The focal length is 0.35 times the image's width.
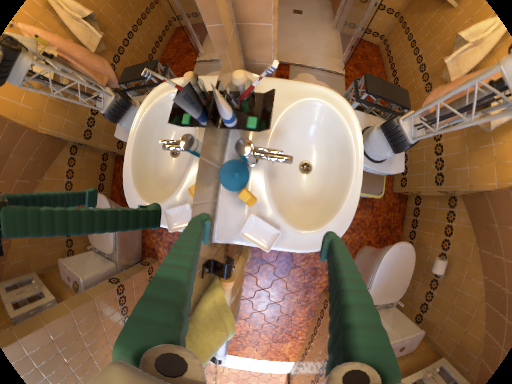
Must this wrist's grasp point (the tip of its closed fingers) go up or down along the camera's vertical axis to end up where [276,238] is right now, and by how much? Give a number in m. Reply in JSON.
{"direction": "down", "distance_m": 0.072}

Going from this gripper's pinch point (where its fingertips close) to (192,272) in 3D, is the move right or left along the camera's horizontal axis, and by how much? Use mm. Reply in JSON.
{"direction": "left", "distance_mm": 61}

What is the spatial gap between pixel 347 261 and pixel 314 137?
604 mm

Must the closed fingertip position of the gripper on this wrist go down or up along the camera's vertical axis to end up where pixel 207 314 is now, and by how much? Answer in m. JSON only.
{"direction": "down", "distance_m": 0.246}

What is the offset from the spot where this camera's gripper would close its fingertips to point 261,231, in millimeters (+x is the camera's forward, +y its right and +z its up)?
(274, 0, -52)

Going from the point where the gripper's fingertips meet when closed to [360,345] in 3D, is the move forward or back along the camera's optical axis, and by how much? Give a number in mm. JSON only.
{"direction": "back", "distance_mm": 249}

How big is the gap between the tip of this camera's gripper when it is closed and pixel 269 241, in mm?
284

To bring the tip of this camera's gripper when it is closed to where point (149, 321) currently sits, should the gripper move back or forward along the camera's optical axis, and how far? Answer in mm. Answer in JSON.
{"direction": "back", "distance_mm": 246}

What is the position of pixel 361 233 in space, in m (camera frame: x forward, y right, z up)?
(1.294, 0.875, -0.344)

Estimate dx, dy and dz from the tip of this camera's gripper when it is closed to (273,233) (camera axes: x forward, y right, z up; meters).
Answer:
(0.270, 0.038, -0.058)

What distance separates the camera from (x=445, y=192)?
2.324 ft

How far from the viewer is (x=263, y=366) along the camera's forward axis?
1.334m

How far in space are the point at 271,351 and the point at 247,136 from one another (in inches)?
77.74

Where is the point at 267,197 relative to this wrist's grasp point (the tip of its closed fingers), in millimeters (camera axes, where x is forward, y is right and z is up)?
(279, 19, 57)

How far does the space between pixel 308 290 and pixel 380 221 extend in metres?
0.853

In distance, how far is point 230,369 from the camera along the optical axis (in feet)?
4.465

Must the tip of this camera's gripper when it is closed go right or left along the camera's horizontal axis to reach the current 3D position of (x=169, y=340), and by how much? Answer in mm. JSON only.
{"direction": "left", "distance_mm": 47}

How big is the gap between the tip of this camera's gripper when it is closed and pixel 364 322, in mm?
236

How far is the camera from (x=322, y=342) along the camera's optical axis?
96.2 cm

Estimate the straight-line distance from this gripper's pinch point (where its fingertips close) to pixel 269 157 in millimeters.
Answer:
252
